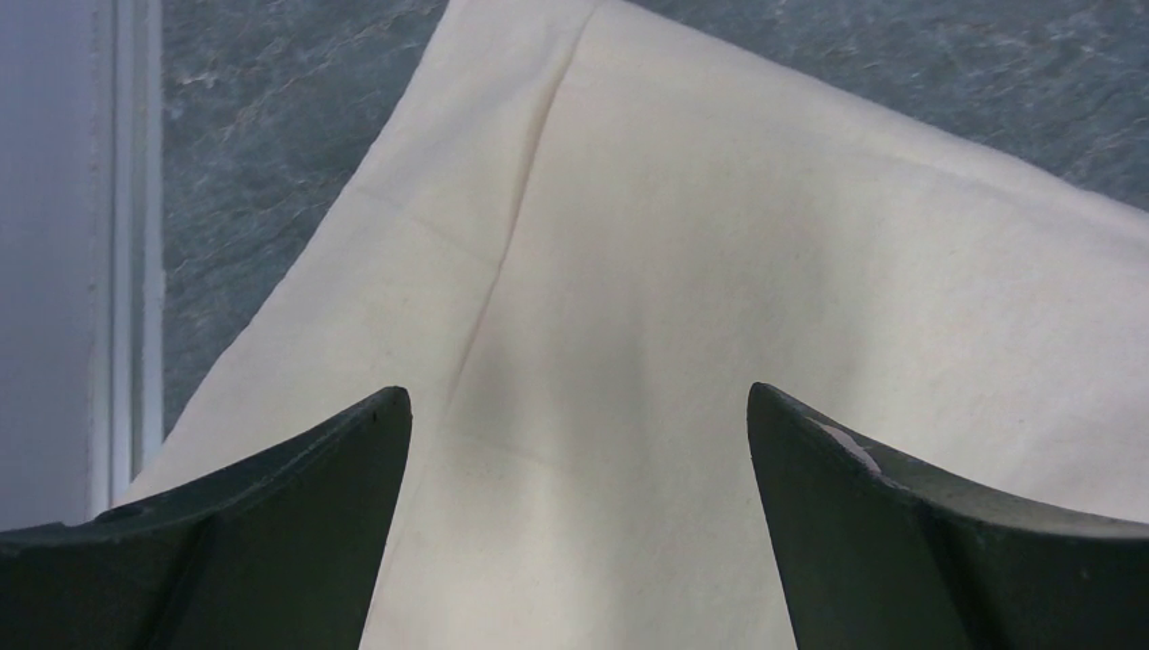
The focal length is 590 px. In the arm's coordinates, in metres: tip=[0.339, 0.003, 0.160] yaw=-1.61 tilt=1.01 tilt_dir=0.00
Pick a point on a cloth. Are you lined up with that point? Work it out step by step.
Cloth: pixel (640, 229)
Where the gripper would land, going straight down: (590, 400)
Error right in the image ≈ 0.020 m
Error up in the image ≈ 0.062 m
Image right, in the arm's axes = (cos(yaw), sin(yaw)) = (cos(-1.61), sin(-1.61)) = (-0.039, -0.999)
Image up, in the arm's axes = (-sin(yaw), cos(yaw)) = (0.999, -0.039)
Move = error right × image right + error up × image up = 0.020 × (-0.039, -0.999) + 0.062 × (0.999, -0.039) = (0.061, -0.022) m
Target = tip + move = (0.339, 0.003) + (0.061, -0.022) = (0.400, -0.019) m
Length of the move = √(0.061² + (-0.022)²) = 0.065 m
Lined up (within 0.02 m)? 0.065 ≥ 0.02, so no
